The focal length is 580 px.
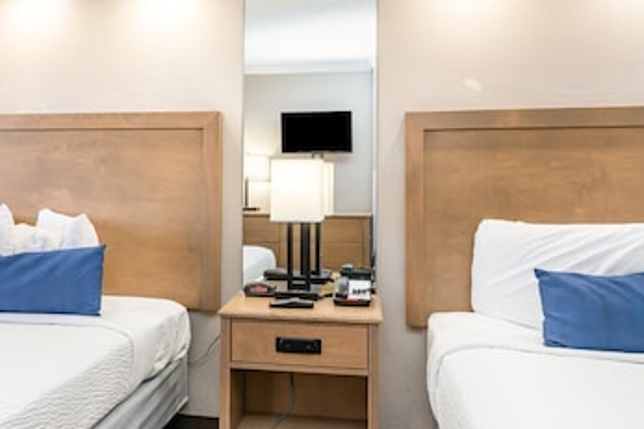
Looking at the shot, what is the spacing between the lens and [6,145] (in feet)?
9.22

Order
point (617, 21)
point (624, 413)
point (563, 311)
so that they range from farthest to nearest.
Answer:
1. point (617, 21)
2. point (563, 311)
3. point (624, 413)

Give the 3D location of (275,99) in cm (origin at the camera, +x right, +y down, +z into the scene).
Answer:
(-23, -55, 271)

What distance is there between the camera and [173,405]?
2635mm

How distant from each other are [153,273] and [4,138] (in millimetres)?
1056

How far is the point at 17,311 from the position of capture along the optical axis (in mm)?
2197

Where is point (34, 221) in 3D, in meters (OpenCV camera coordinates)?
(-1.44, 0.04, 2.79)

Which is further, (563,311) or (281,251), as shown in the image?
(281,251)

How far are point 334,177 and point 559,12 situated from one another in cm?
119

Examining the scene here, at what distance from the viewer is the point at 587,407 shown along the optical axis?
1.44 metres

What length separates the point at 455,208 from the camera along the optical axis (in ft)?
8.53

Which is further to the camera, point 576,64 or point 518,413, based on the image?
point 576,64

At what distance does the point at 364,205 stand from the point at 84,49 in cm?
160

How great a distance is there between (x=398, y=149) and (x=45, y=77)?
1808mm

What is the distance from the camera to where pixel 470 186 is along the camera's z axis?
8.49 ft

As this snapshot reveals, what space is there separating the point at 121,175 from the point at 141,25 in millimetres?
753

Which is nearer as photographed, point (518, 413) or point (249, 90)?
point (518, 413)

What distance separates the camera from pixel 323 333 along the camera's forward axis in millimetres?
2224

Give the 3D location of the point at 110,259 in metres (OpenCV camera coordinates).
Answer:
(-1.03, 0.21, 2.75)

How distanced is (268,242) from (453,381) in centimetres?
122

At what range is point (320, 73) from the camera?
106 inches

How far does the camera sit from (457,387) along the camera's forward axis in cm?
171

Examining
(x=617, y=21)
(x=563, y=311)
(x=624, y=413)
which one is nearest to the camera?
(x=624, y=413)
